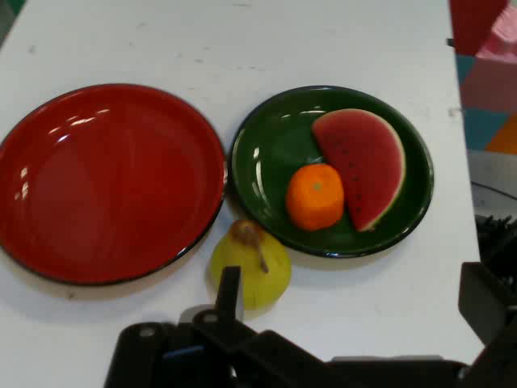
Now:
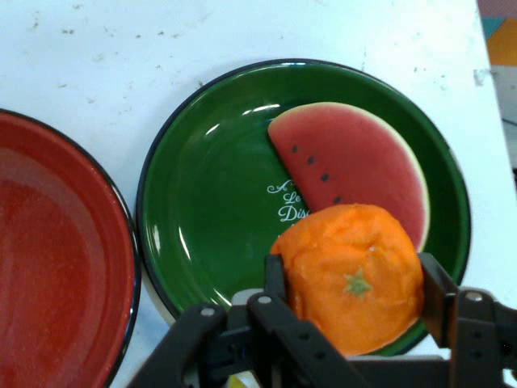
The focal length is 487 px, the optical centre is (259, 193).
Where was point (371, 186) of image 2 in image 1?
[371, 155]
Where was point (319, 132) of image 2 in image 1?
[342, 125]
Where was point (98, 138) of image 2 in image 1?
[208, 119]
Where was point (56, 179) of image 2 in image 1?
[185, 133]
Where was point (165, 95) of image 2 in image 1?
[250, 100]
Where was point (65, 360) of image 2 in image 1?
[178, 231]
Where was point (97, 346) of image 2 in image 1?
[199, 222]
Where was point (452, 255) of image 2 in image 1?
[418, 202]
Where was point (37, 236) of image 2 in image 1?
[168, 165]
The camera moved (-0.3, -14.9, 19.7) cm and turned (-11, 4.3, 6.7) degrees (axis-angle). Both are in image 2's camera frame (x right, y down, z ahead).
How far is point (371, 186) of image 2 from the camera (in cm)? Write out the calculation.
Match in image 1: (371, 155)
Lens distortion: small
Without the rotation = (371, 155) rotated by (11, -4.3, -6.7) degrees = (326, 49)
Disparity in y = 49 - 186 = -137 px
Pixels from centre = 49 - 193 = -144 px
Depth = (focal length * move down - pixels from centre * move ahead) / disparity = (487 * (-14.9) - (-144) * 19.7) / (-137) = (-7256.3 - (-2836.8)) / (-137) = -4419.5 / (-137) = 32.3 cm
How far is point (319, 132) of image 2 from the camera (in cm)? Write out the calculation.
Match in image 1: (342, 125)
Lens distortion: small
Without the rotation = (342, 125) rotated by (11, -4.3, -6.7) degrees = (293, 19)
Disparity in y = 19 - 132 = -113 px
Pixels from centre = 19 - 193 = -174 px
Depth = (focal length * move down - pixels from centre * move ahead) / disparity = (487 * (-14.9) - (-174) * 19.7) / (-113) = (-7256.3 - (-3427.8)) / (-113) = -3828.5 / (-113) = 33.9 cm
